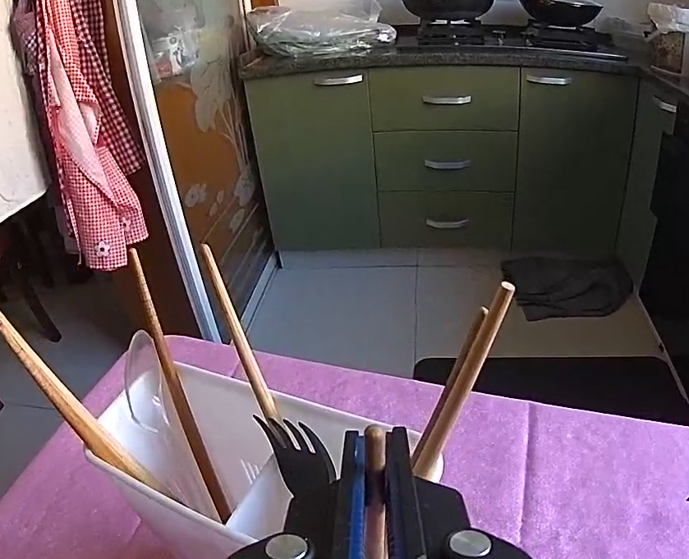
* **point x=332, y=295 camera range:** 177.3 centimetres
* **point x=525, y=508 depth estimate:** 29.9 centimetres
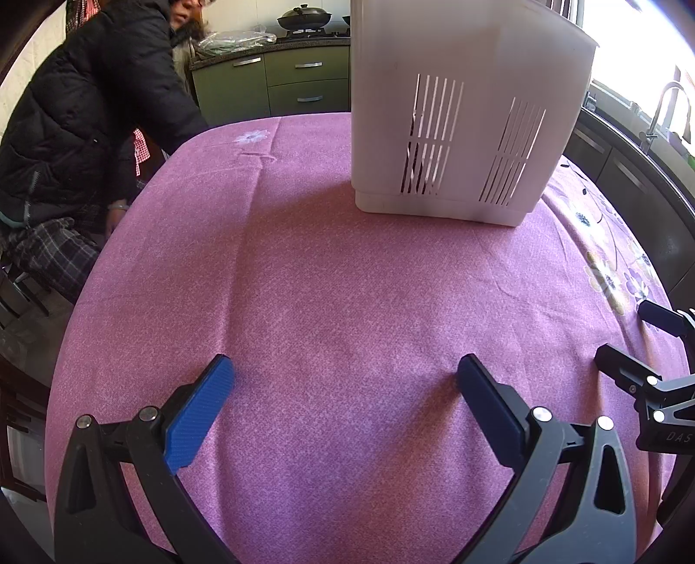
* **point x=391, y=267 camera range:** 14.7 centimetres
* **point x=360, y=137 depth estimate:** 12.8 centimetres
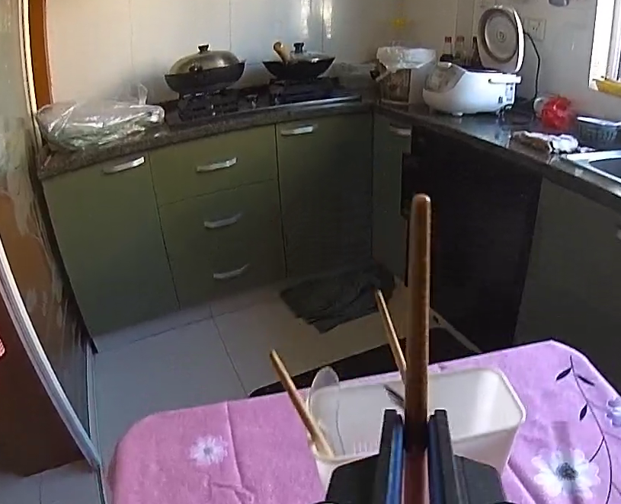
* **point x=155, y=148 camera range:** 155.7 centimetres
* **point x=318, y=51 depth estimate:** 215.0 centimetres
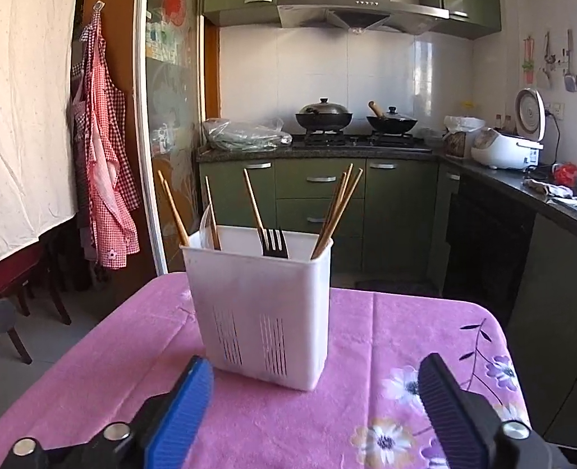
* **point x=427, y=53 camera range:** 198.5 centimetres
* **point x=238, y=256 depth estimate:** 29.6 centimetres
